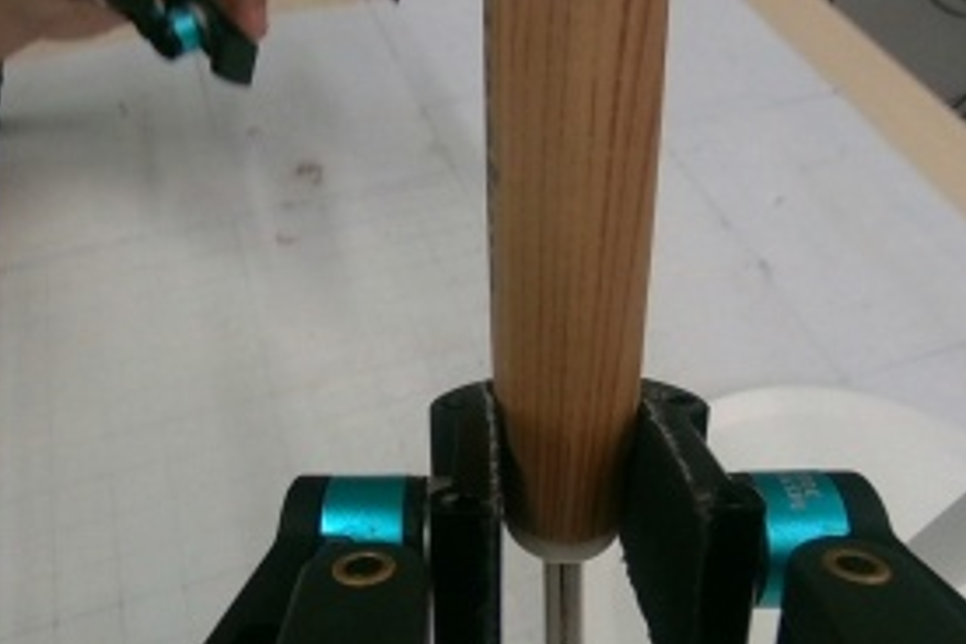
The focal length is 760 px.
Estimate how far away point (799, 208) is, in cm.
41.8
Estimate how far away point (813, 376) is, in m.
0.35
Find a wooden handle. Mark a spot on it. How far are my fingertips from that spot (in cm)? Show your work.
Where the fingertips would meet: at (542, 460), depth ≈ 11.2 cm
Wooden handle: at (582, 376), depth ≈ 7.8 cm
Ahead = object depth − fingertip depth = 7.8 − 11.2 = -3.4 cm
Right of the fingertips ≈ 0.1 cm
Down from the fingertips ≈ -1.1 cm
Total distance = √(ahead² + right² + down²) = √((-3.4)² + 0.1² + (-1.1)²) = 3.6 cm
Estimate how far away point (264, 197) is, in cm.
41.3
